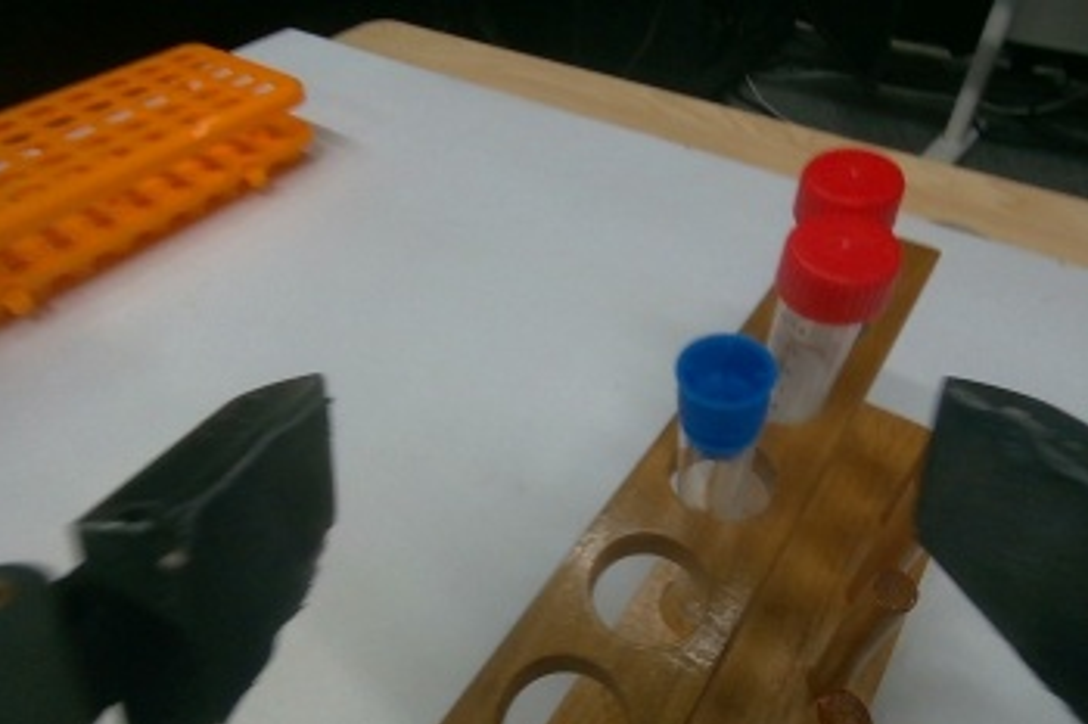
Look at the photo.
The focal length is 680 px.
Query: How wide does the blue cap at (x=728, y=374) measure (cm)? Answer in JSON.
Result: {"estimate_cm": 1.4}
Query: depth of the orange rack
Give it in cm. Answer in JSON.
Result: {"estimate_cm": 32.7}
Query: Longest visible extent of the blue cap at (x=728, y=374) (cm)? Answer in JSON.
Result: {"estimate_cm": 2.0}
